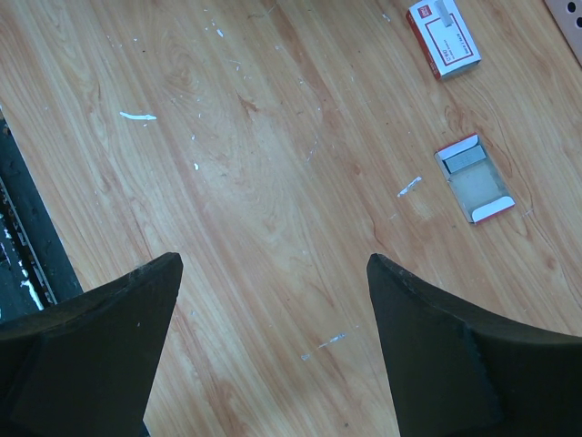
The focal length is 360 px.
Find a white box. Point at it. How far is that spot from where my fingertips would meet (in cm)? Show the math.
Where the fingertips would meet: at (273, 262), depth ~ 14.9 cm
White box: at (437, 23), depth ~ 30.5 cm
Ahead = object depth - fingertip depth = 30.5 - 14.9 = 15.6 cm
Right of the fingertips ~ 13.6 cm
Down from the fingertips ~ -18.7 cm
Distance = sqrt(ahead**2 + right**2 + down**2) = sqrt(15.6**2 + 13.6**2 + (-18.7)**2) = 27.9 cm
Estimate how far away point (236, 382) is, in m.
0.298
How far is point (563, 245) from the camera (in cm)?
30.0
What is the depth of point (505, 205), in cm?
29.4
